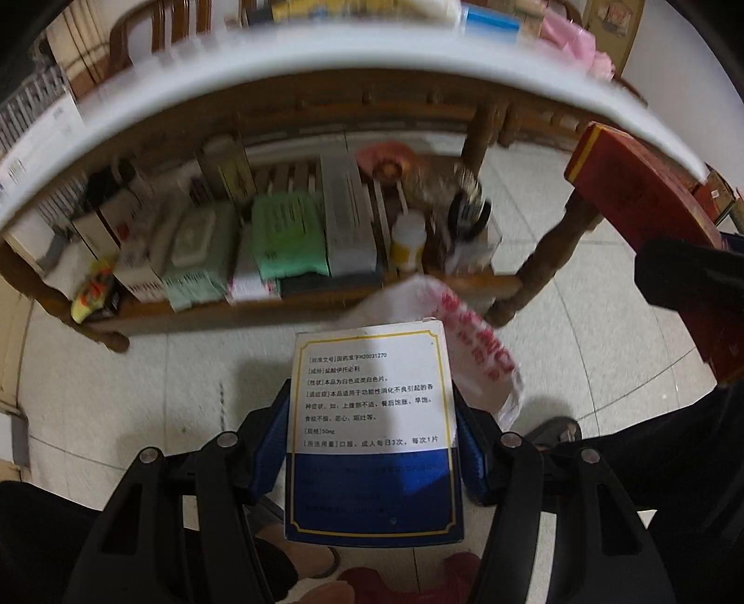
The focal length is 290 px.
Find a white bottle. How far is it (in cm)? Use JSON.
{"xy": [407, 242], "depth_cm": 36.9}
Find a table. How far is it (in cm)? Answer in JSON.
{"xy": [288, 297], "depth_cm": 39.7}
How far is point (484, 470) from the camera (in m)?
0.065
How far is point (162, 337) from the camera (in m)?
0.547
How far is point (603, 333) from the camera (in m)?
0.575
